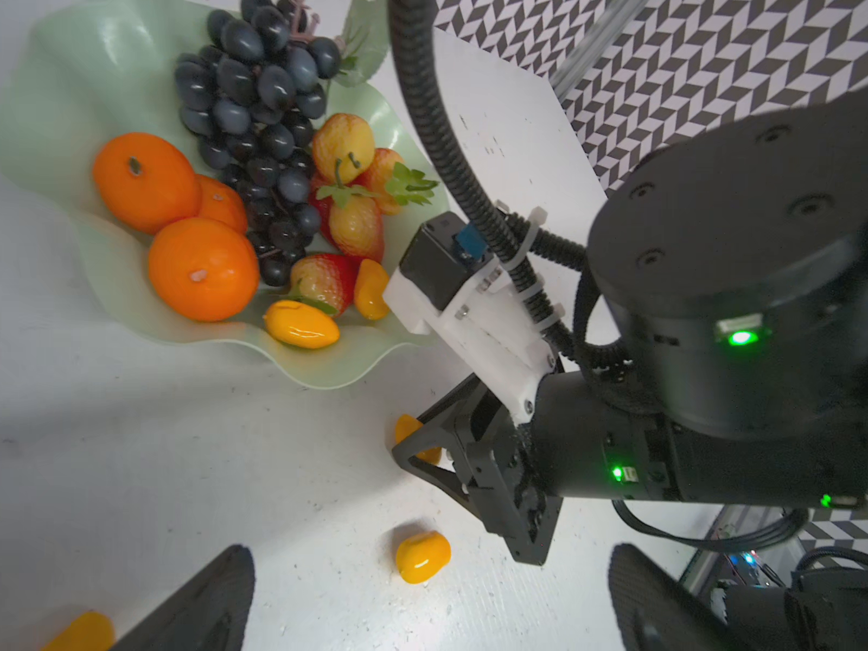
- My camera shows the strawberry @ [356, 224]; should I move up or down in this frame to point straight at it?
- Up
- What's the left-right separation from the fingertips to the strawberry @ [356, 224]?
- Left 1.3 inches
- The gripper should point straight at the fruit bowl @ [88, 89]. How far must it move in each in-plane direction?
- Left 6.0 inches / up 4.4 inches
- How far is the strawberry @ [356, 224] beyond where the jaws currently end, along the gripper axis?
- 6.7 inches
